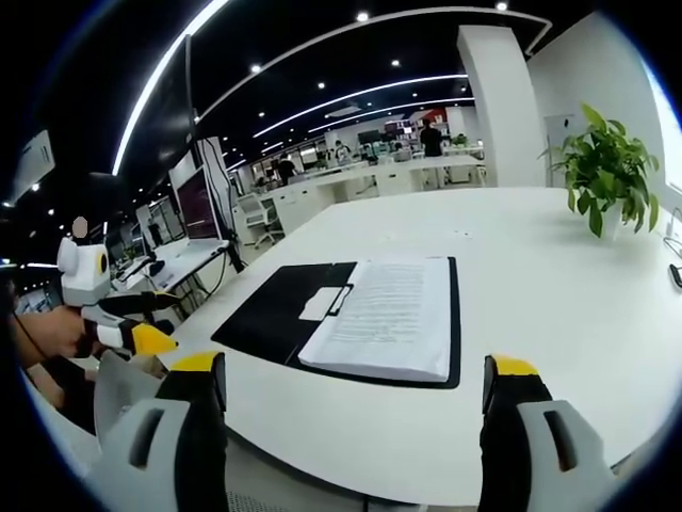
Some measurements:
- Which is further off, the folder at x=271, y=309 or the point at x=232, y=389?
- the folder at x=271, y=309
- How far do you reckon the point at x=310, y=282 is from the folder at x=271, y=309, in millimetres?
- about 119 millimetres
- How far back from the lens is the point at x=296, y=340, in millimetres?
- about 365 millimetres
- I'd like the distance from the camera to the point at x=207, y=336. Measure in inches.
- about 16.8 inches
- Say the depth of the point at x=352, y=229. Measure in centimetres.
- about 80.6 centimetres
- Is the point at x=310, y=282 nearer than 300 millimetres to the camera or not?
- no
